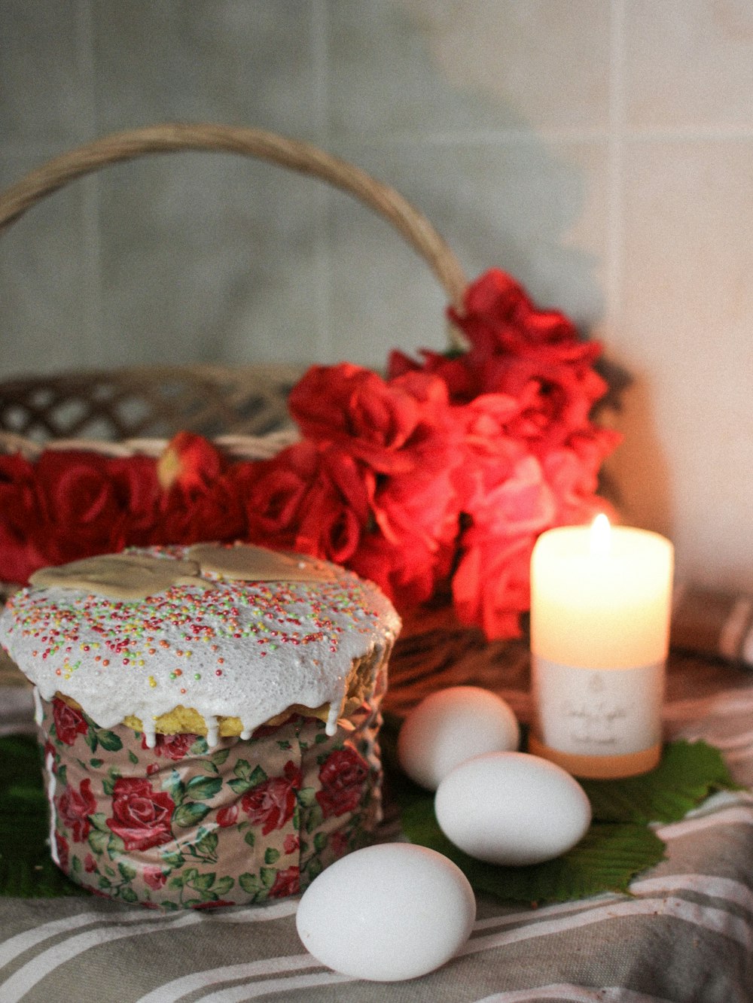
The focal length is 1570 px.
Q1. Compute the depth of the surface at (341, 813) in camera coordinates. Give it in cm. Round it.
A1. The surface at (341, 813) sits about 56 cm away.

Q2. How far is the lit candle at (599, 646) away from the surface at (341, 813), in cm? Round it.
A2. I get 13 cm.

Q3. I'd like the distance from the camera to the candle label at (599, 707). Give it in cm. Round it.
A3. The candle label at (599, 707) sits about 62 cm away.

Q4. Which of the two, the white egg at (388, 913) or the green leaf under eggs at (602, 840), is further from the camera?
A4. The green leaf under eggs is the more distant one.

